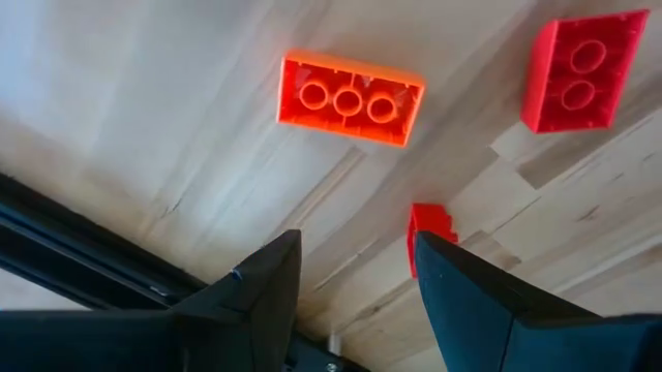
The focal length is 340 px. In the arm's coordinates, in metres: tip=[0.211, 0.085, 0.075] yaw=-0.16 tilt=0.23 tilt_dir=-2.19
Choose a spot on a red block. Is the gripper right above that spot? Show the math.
Red block: at (582, 70)
Going straight down, the gripper lands at: (369, 136)
Error right in the picture ≈ 0.087 m
Error up in the picture ≈ 0.042 m
Picture right, in the arm's axes = (cos(yaw), sin(yaw)) = (cos(-0.16), sin(-0.16)) = (0.987, -0.159)
Picture up, in the arm's axes = (-sin(yaw), cos(yaw)) = (0.159, 0.987)
Move = error right × picture right + error up × picture up = 0.087 × (0.987, -0.159) + 0.042 × (0.159, 0.987) = (0.093, 0.028) m
Target = tip + move = (0.211, 0.085) + (0.093, 0.028) = (0.304, 0.113) m
Length of the move = √(0.093² + 0.028²) = 0.097 m
Lined up (within 0.02 m)? 0.097 ≥ 0.02, so no
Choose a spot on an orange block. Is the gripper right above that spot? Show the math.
Orange block: at (350, 98)
Going straight down, the gripper lands at: (369, 136)
Error right in the picture ≈ -0.010 m
Error up in the picture ≈ 0.026 m
Picture right, in the arm's axes = (cos(yaw), sin(yaw)) = (cos(-0.16), sin(-0.16)) = (0.987, -0.159)
Picture up, in the arm's axes = (-sin(yaw), cos(yaw)) = (0.159, 0.987)
Move = error right × picture right + error up × picture up = -0.010 × (0.987, -0.159) + 0.026 × (0.159, 0.987) = (-0.006, 0.027) m
Target = tip + move = (0.211, 0.085) + (-0.006, 0.027) = (0.205, 0.112) m
Length of the move = √((-0.006)² + 0.027²) = 0.028 m
Lined up (within 0.02 m)? 0.028 ≥ 0.02, so no
